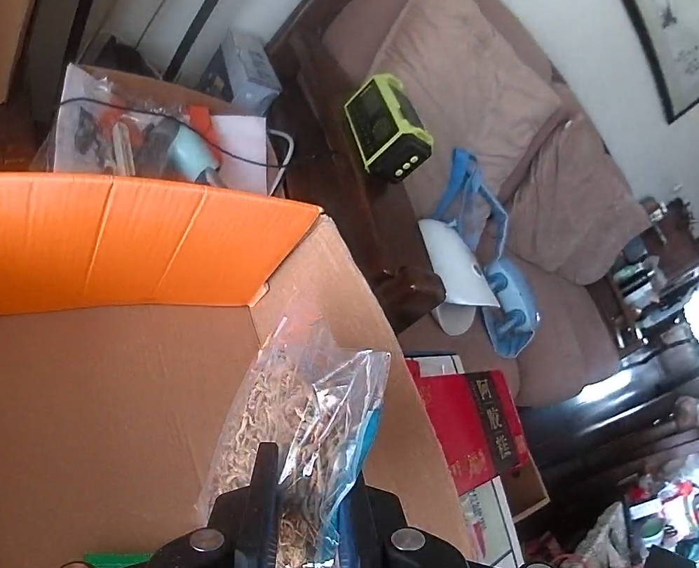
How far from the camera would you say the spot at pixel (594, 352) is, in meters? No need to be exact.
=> 1.55
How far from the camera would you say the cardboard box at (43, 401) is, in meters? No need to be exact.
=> 0.17
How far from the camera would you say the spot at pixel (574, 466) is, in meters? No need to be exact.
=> 1.88
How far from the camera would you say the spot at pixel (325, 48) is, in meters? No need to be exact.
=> 0.82
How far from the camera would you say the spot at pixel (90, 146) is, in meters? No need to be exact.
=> 0.44
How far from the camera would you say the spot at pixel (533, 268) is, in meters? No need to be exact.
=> 1.45
